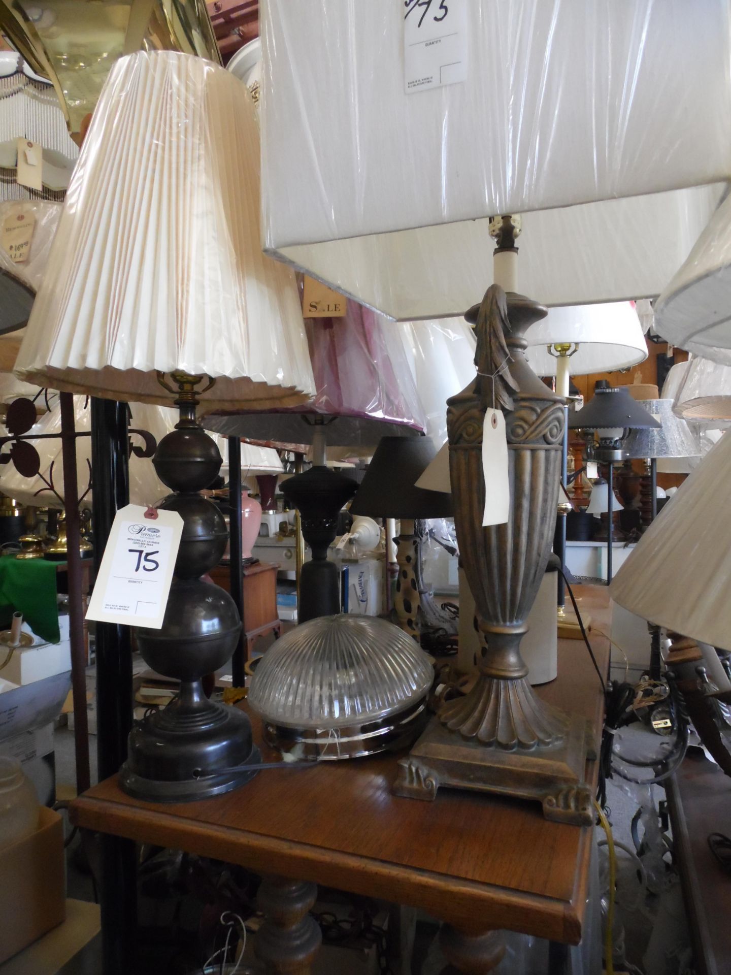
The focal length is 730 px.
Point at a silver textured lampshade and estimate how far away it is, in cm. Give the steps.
Location: (342, 688)
Endpoints: (248, 702), (432, 675)
Size in pixels = √((432 - 248)² + (702 - 675)²) = 186 px
Real size ≈ 20.1 cm
Distance from the camera = focal length · real size / size in pixels = 730 · 20.1 / 186 = 78.9 cm
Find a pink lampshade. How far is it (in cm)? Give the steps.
Location: (342, 389)
Endpoints: (218, 432), (404, 358)
Size in pixels = √((404 - 218)² + (432 - 358)²) = 200 px
Real size ≈ 28.0 cm
Distance from the camera = focal length · real size / size in pixels = 730 · 28.0 / 200 = 102.2 cm
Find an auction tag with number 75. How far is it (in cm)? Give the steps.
Location: (136, 569)
Endpoints: (119, 622), (158, 510)
Size in pixels = √((158 - 119)² + (622 - 510)²) = 119 px
Real size ≈ 11.2 cm
Distance from the camera = focal length · real size / size in pixels = 730 · 11.2 / 119 = 68.7 cm
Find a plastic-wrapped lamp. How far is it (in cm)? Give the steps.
Location: (173, 343)
Endpoints: (156, 57), (197, 793)
Size in pixels = √((197 - 156)² + (793 - 57)²) = 737 px
Real size ≈ 69.5 cm
Distance from the camera = focal length · real size / size in pixels = 730 · 69.5 / 737 = 68.8 cm
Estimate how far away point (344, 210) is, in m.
0.624
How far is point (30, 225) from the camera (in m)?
1.119
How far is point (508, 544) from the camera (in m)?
0.695
